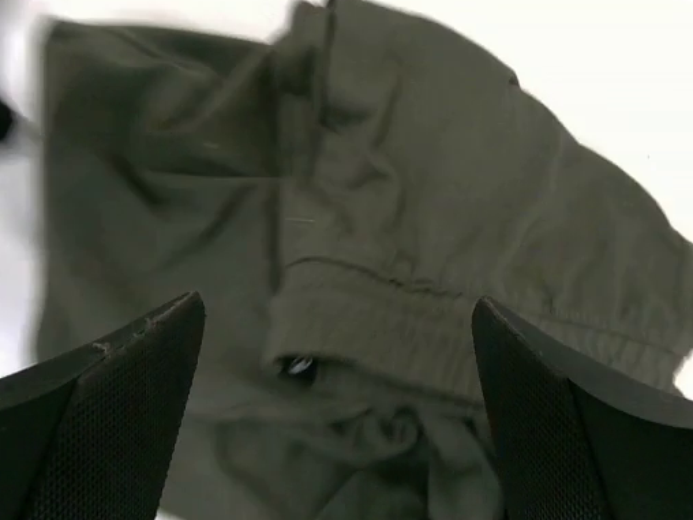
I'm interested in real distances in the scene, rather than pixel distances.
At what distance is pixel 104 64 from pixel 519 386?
0.843 feet

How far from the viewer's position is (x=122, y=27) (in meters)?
0.294

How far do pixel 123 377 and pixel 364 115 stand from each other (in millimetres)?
193

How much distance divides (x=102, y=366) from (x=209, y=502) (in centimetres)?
20.9

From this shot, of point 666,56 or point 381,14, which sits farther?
point 666,56

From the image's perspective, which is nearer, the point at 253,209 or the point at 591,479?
the point at 591,479

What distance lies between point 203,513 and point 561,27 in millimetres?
342

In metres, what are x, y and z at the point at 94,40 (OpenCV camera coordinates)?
(-0.133, -0.116, 0.279)

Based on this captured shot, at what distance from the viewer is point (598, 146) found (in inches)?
12.32

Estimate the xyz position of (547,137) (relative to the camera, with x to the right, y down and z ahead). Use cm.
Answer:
(10.5, -6.4, 27.4)

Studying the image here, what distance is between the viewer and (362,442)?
0.261 metres

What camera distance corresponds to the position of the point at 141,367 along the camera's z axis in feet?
0.358

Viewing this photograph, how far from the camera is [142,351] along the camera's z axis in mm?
110

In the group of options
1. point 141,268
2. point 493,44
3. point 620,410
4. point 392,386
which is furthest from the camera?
point 493,44

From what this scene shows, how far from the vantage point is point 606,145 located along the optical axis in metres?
0.313

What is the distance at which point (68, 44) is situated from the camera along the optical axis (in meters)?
0.280

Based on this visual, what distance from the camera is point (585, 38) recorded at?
319mm

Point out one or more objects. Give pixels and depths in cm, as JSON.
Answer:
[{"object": "metal eyelet", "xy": [300, 369], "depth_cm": 24.6}, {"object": "waistband", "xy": [454, 337], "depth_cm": 23.6}]
